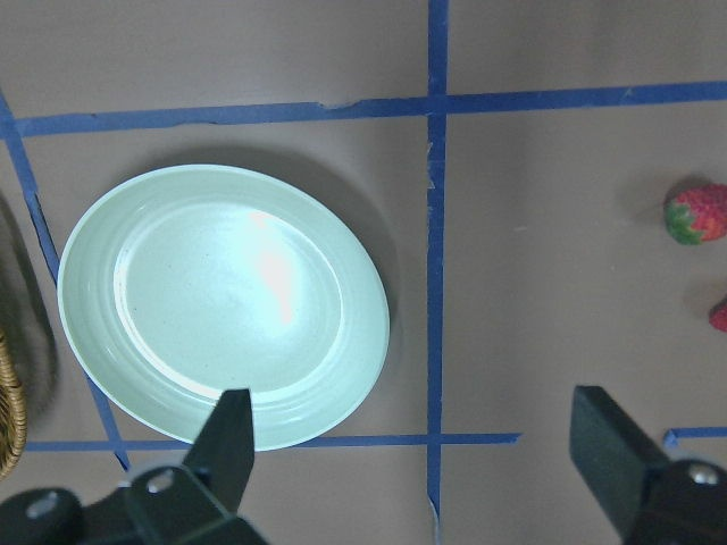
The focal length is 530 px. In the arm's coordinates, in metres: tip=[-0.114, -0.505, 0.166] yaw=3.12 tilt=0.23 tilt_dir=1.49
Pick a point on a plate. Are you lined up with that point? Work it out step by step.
Plate: pixel (210, 278)
Going straight down, the gripper lands at: (401, 216)
Error right in the image ≈ -0.117 m
Error up in the image ≈ -0.038 m
Image right, in the arm's axes = (cos(yaw), sin(yaw)) = (cos(3.12), sin(3.12)) = (-1.000, 0.022)
Image up, in the arm's axes = (-sin(yaw), cos(yaw)) = (-0.022, -1.000)
Move = error right × image right + error up × image up = -0.117 × (-1.000, 0.022) + (-0.038) × (-0.022, -1.000) = (0.118, 0.035) m
Goal = tip + move = (-0.114, -0.505) + (0.118, 0.035) = (0.004, -0.470) m
Length of the move = √(0.118² + 0.035²) = 0.123 m
Lined up (within 0.02 m)? 0.123 ≥ 0.02, so no
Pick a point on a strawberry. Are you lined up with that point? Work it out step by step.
Strawberry: pixel (695, 212)
Going straight down, the gripper lands at: (401, 216)
Error right in the image ≈ 0.155 m
Error up in the image ≈ 0.007 m
Image right, in the arm's axes = (cos(yaw), sin(yaw)) = (cos(3.12), sin(3.12)) = (-1.000, 0.022)
Image up, in the arm's axes = (-sin(yaw), cos(yaw)) = (-0.022, -1.000)
Move = error right × image right + error up × image up = 0.155 × (-1.000, 0.022) + 0.007 × (-0.022, -1.000) = (-0.155, -0.004) m
Goal = tip + move = (-0.114, -0.505) + (-0.155, -0.004) = (-0.269, -0.509) m
Length of the move = √((-0.155)² + (-0.004)²) = 0.155 m
Lined up (within 0.02 m)? 0.155 ≥ 0.02, so no
